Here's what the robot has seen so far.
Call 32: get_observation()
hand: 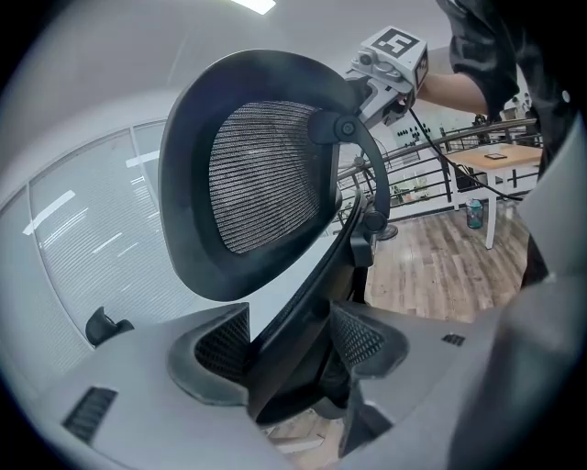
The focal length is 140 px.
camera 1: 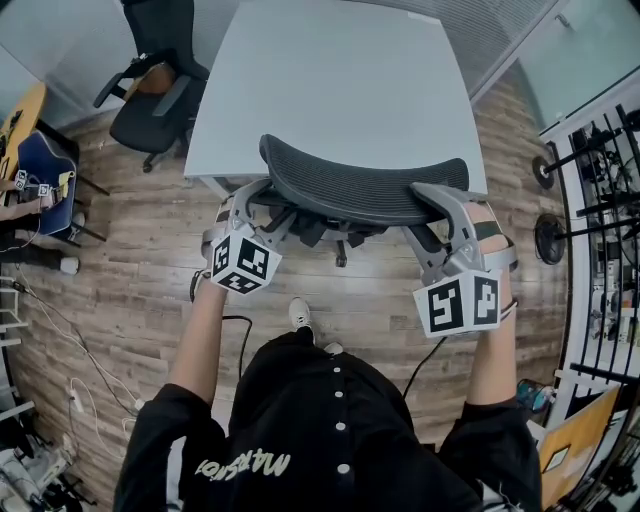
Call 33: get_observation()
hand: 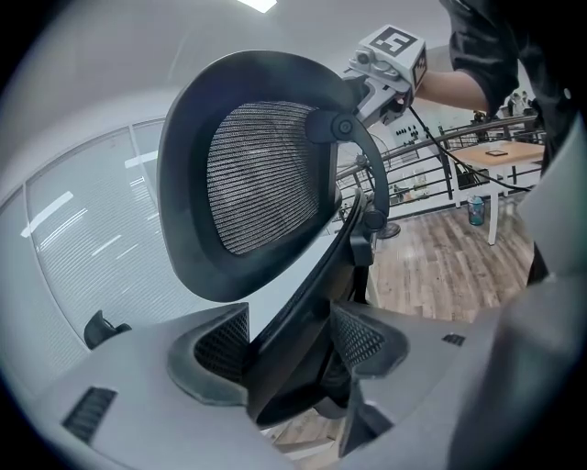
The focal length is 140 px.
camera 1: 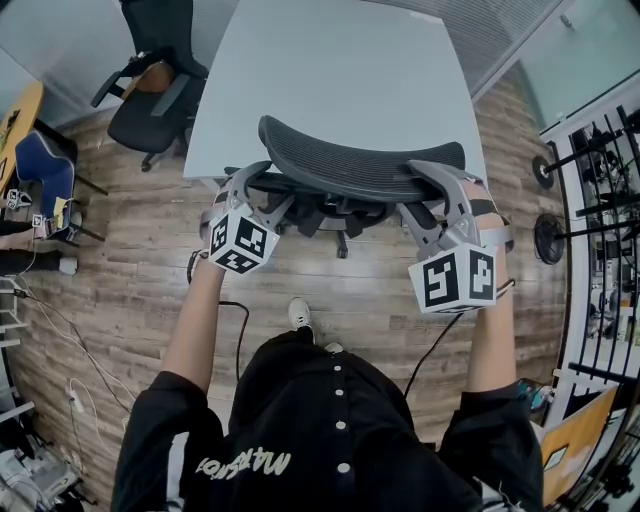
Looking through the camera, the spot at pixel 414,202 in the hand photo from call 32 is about 1.7 m away.
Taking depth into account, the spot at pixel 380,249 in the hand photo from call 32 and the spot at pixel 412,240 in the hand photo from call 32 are 0.4 m apart.
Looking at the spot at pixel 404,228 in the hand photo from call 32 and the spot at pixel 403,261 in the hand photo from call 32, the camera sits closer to the spot at pixel 403,261 in the hand photo from call 32.
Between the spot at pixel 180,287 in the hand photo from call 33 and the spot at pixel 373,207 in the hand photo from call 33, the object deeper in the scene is the spot at pixel 180,287 in the hand photo from call 33.
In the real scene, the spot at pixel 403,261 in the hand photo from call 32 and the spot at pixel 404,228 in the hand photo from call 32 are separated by 0.7 m, point to point.
